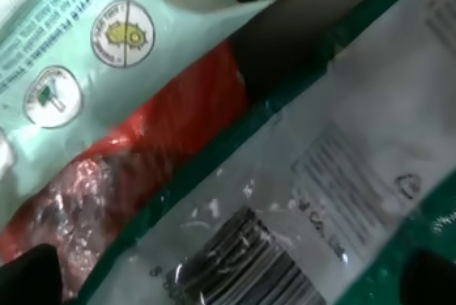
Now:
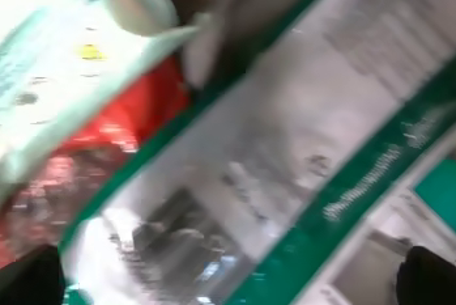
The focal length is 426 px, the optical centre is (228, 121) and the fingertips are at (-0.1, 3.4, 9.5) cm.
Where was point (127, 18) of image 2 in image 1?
out of view
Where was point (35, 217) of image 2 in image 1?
[56, 230]
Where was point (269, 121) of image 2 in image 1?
[351, 128]
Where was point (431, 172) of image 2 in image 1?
out of view
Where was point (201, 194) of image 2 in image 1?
[265, 218]
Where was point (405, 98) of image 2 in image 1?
out of view
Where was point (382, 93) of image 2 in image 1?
out of view
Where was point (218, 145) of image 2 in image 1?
[288, 158]
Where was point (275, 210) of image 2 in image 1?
[353, 240]
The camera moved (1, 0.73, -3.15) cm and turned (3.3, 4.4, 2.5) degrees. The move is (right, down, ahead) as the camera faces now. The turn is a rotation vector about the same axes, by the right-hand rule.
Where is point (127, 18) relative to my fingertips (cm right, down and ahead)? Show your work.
Same point in image 1: out of view, so can't triangulate
Estimated depth ≈ 11.8 cm
Right of the camera = (x - centre x) * depth / focal length = (127 - 228) * 11.8 / 426 = -2.8 cm
Down from the camera = (y - centre y) * depth / focal length = (18 - 121) * 11.8 / 426 = -2.9 cm
Offset = (right, down, depth) - fingertips = (-2.8, -2.9, 11.8) - (-0.1, 3.4, 9.5) = (-2.7, -6.3, 2.3) cm
Would the fingertips close on that exact spot? no
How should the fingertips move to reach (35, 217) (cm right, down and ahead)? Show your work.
Same point in image 1: (56, 230)
Lens distortion: small
Corrected for the turn = (56, 230) rotated by (-3.3, -4.4, -2.5) degrees = (19, 270)
Parallax in y = 270 - 217 = 53 px
Pixels from centre = 270 - 121 = 149 px
Depth = (focal length * move down - pixels from centre * move ahead) / parallax = (426 * 0.73 - 149 * (-3.15)) / 53 = (310.98 - (-469.35)) / 53 = 780.33 / 53 = 14.7 cm
Right of the camera = (x - centre x) * depth / focal length = (35 - 228) * 14.7 / 426 = -6.7 cm
Down from the camera = (y - centre y) * depth / focal length = (217 - 121) * 14.7 / 426 = 3.3 cm
Offset = (right, down, depth) - fingertips = (-6.7, 3.3, 14.7) - (-0.1, 3.4, 9.5) = (-6.6, -0.1, 5.2) cm
Would the fingertips close on that exact spot? no
